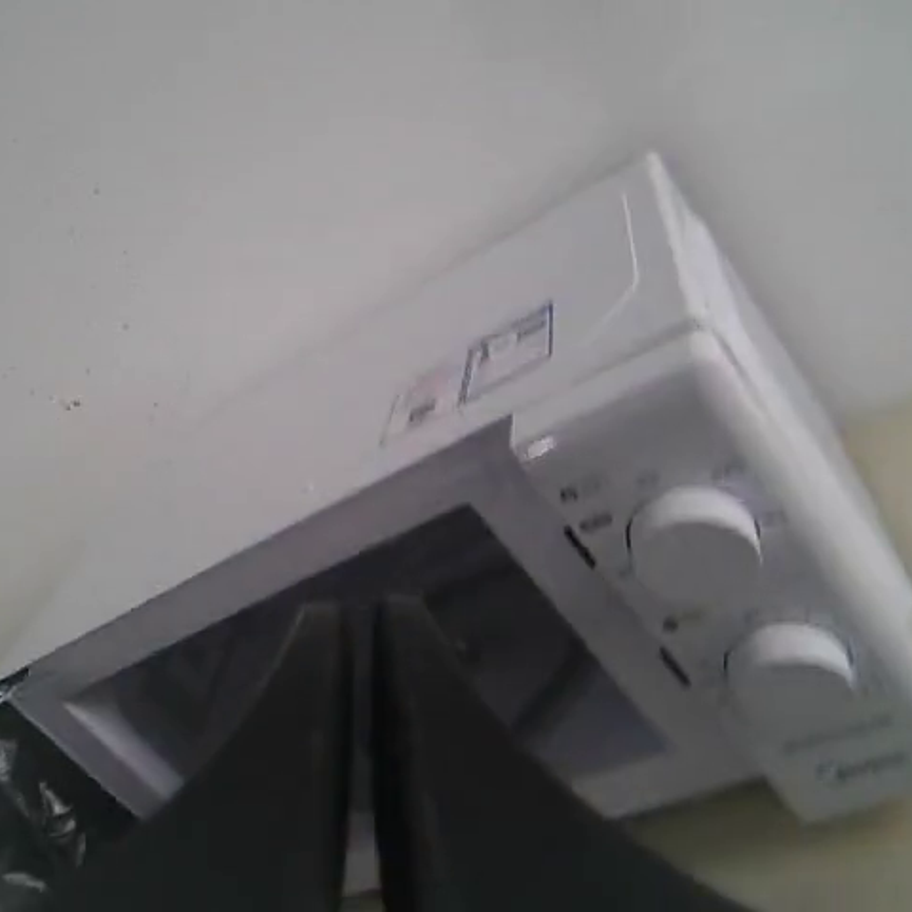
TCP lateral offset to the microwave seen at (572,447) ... Right by 8cm.
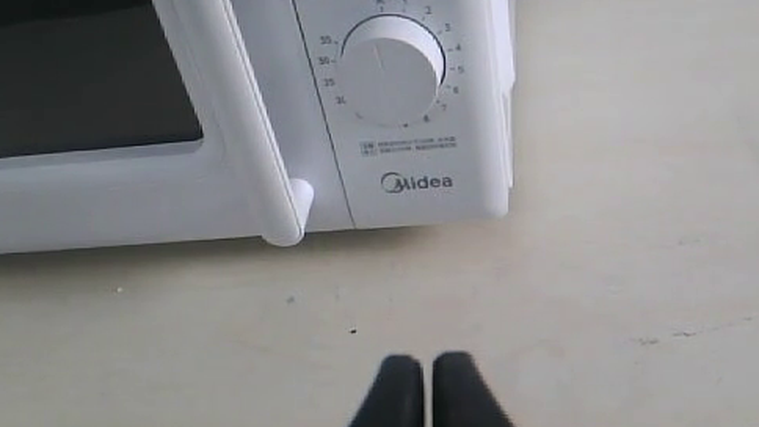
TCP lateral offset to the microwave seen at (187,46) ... Left by 10cm.
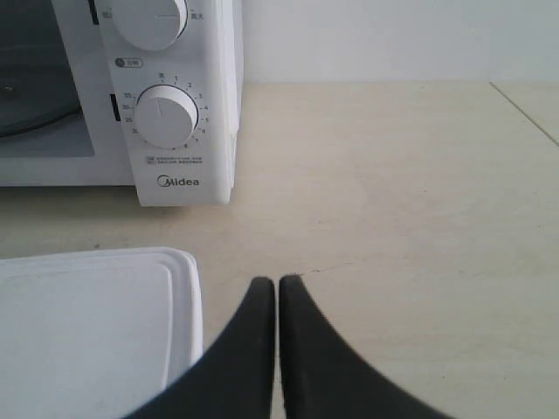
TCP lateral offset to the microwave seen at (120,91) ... Left by 11cm.
